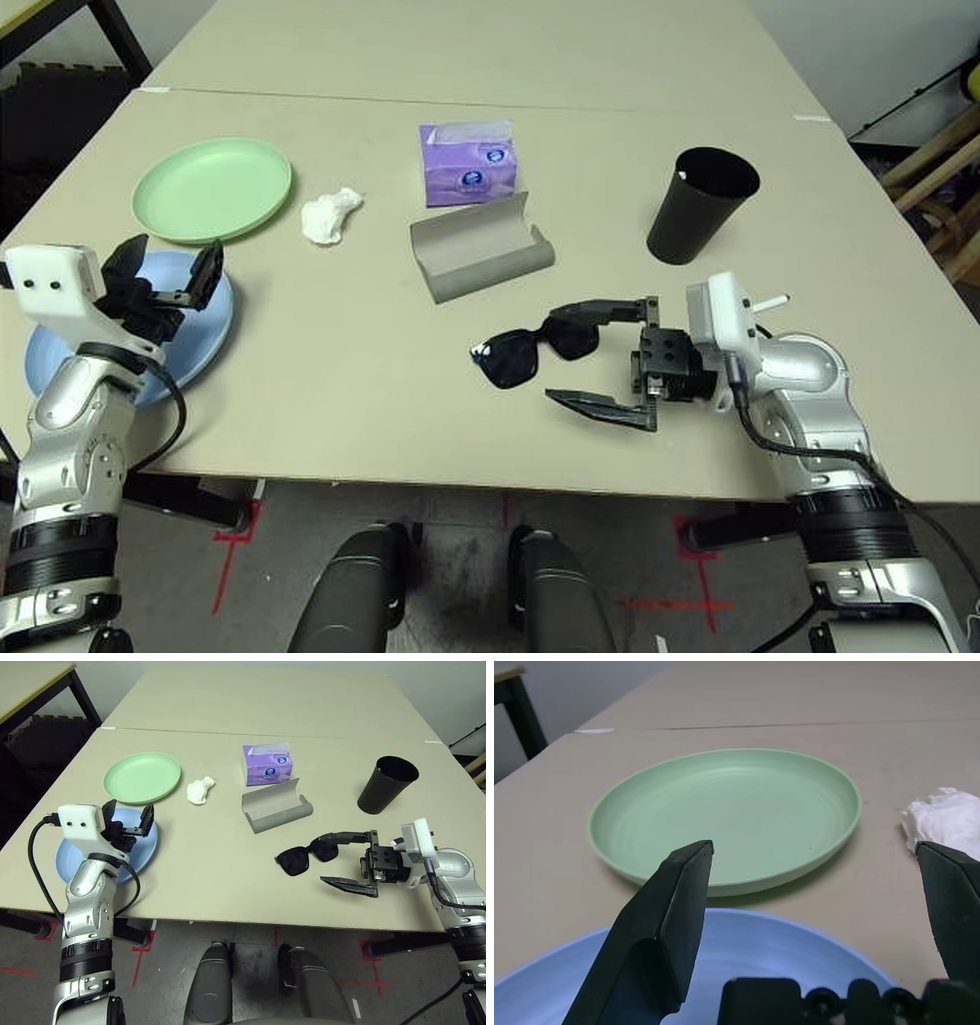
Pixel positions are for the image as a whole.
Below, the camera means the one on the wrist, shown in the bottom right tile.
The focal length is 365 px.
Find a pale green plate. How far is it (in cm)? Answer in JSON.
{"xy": [726, 812], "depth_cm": 29.9}
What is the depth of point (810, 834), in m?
0.264
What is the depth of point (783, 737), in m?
0.478
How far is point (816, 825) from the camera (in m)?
0.274
